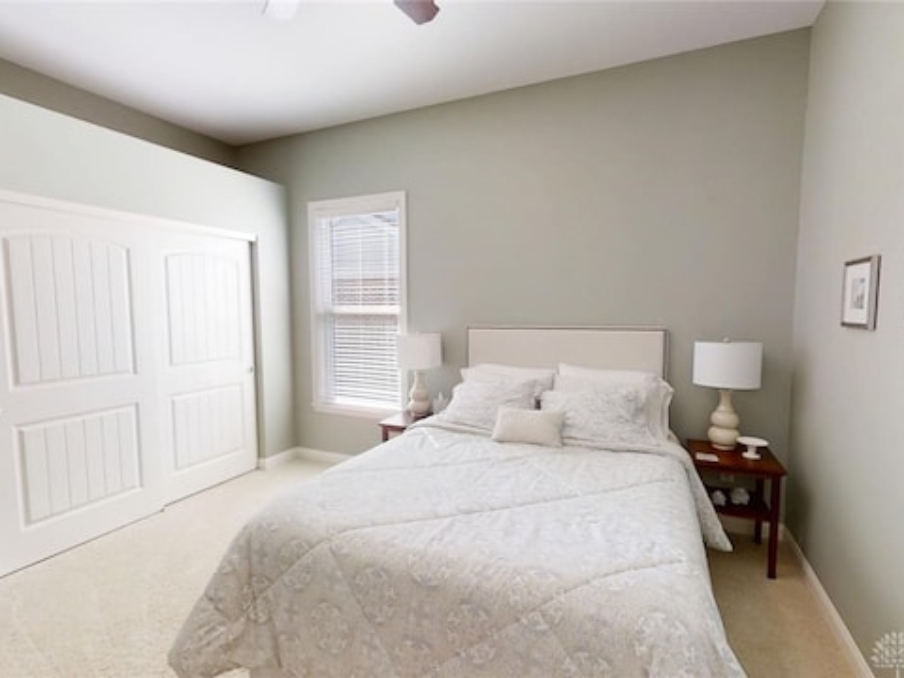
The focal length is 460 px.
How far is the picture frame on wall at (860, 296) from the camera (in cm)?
185.6
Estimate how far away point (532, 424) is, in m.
2.469
